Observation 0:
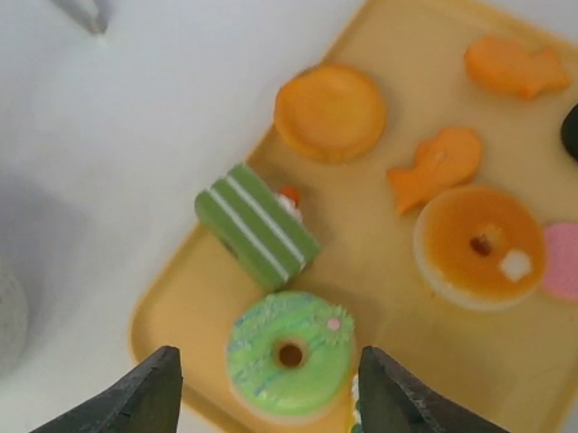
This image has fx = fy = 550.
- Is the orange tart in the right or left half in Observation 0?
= right
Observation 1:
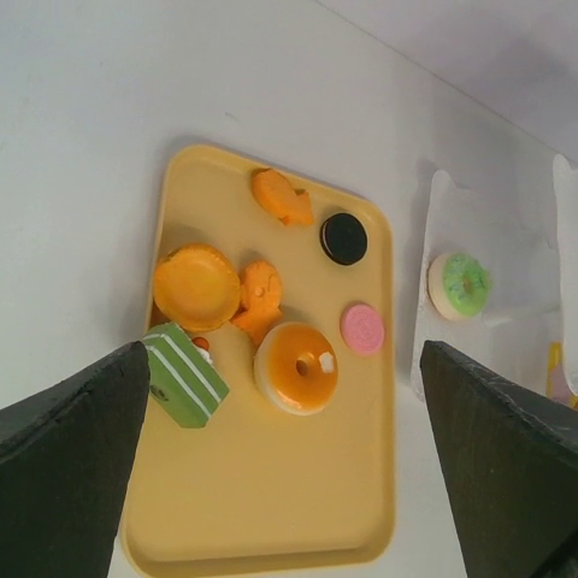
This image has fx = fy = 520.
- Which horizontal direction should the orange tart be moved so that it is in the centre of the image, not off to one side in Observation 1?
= right
